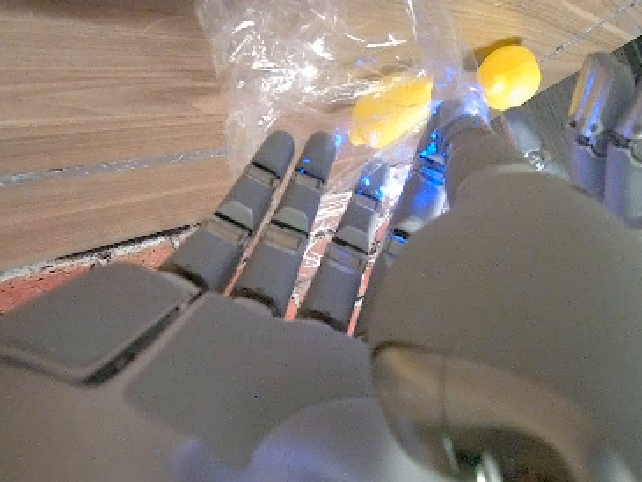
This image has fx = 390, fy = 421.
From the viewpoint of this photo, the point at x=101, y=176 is 33.4 centimeters away.
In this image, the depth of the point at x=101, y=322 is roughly 6.6 centimeters.
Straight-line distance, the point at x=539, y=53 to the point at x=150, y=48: 45.8 centimeters.
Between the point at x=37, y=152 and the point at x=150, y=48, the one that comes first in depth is the point at x=150, y=48.
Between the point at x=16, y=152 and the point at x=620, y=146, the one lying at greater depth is the point at x=16, y=152.
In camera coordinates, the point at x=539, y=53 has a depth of 46.1 centimeters.
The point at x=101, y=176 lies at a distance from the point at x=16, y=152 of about 8.1 centimeters.
